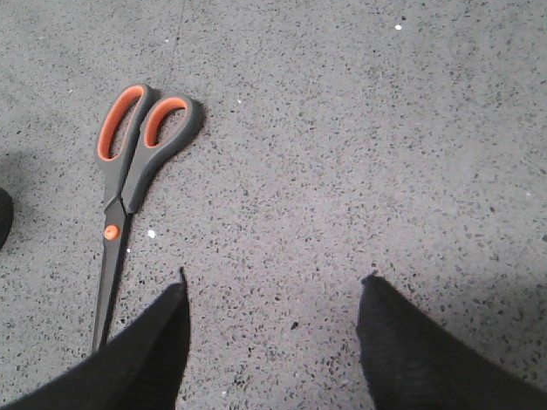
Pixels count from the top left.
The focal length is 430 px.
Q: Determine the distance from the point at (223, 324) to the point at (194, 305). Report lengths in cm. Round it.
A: About 2 cm.
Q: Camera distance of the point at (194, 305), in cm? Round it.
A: I'd say 25 cm.
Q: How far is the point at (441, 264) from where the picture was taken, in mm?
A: Around 217 mm.
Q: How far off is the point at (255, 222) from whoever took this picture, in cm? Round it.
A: Around 26 cm.
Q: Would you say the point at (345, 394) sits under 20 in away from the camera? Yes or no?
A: yes
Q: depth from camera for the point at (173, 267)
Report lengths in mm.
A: Around 264 mm.
